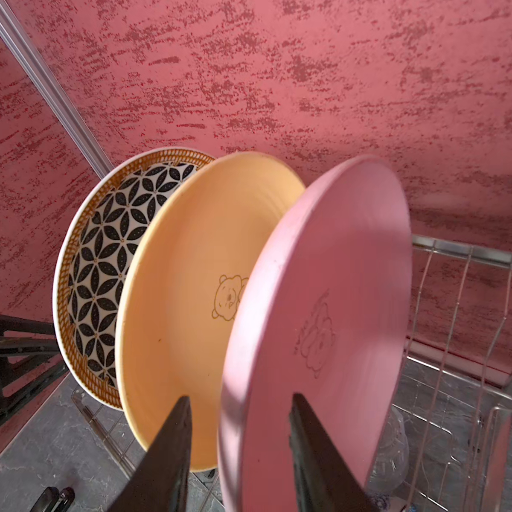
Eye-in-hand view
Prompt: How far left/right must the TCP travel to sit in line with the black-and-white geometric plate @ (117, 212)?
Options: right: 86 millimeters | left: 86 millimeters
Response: left: 86 millimeters

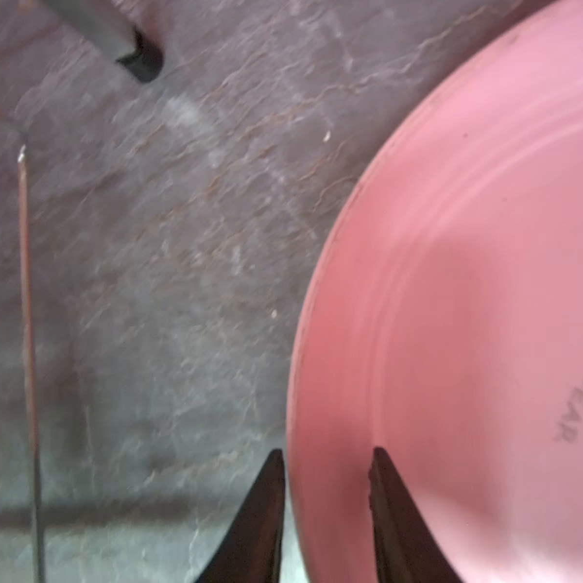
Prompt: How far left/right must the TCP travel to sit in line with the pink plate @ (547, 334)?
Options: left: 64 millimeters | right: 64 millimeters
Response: right: 64 millimeters

